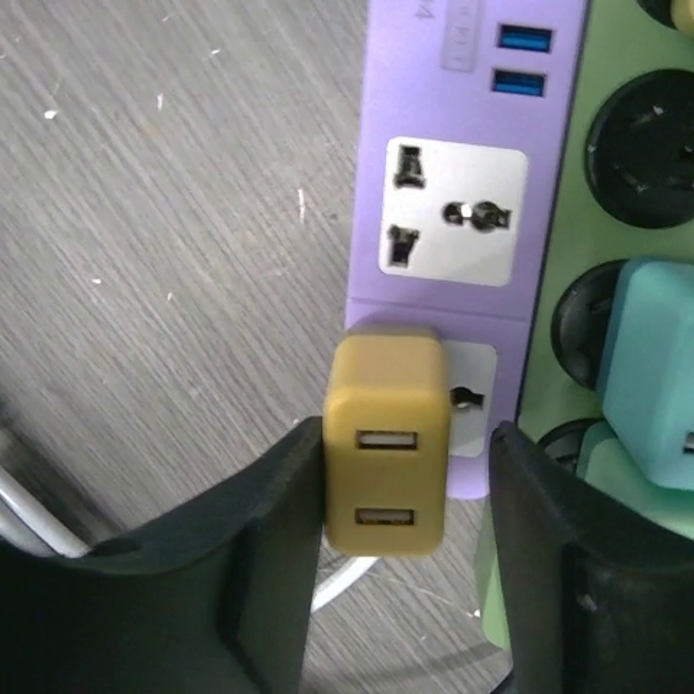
<question>Is the mustard-yellow USB plug near [385, 463] too wide to fit between gripper fingers that open to 10 mm?</question>
<answer>yes</answer>
<question>From the viewpoint of the camera, is the green strip near [638, 145] to the right or left of the purple power strip near [450, 217]?</question>
<answer>right</answer>
<question>To reach the green strip near [638, 145], which way would the mustard-yellow USB plug near [385, 463] need to slide across the image, right or left?</question>
<answer>right</answer>
